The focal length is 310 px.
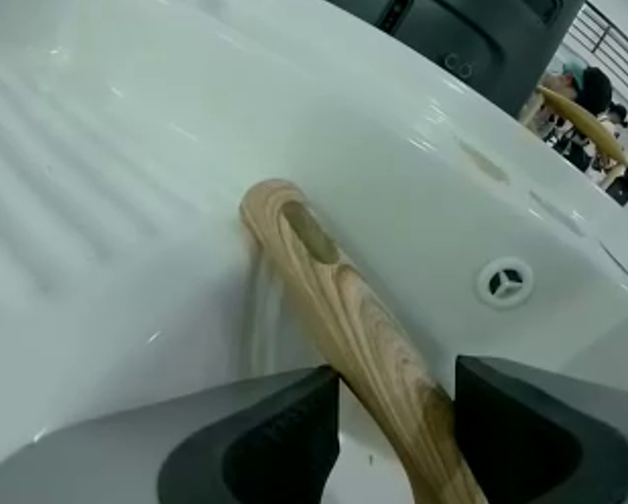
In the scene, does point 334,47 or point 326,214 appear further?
point 334,47

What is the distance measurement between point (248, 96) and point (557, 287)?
165mm

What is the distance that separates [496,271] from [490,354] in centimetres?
4.9

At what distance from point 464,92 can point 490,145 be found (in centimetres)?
4.1

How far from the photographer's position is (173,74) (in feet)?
0.39

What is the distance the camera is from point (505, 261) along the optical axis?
11.9 centimetres

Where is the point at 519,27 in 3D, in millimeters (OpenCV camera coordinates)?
(293, -341, 315)

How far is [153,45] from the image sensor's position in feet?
0.39

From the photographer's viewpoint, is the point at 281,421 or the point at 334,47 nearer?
the point at 281,421

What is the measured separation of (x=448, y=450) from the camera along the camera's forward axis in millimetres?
85

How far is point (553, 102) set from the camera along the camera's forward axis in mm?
647

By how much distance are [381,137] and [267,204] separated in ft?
0.17

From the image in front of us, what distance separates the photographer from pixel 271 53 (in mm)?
112

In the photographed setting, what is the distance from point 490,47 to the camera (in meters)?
0.34

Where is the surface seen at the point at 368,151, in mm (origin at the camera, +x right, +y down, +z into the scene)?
(21, -40, 115)

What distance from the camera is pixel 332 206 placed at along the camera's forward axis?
127mm

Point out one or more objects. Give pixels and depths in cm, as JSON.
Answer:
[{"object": "handle", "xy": [354, 346], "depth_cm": 9.5}]
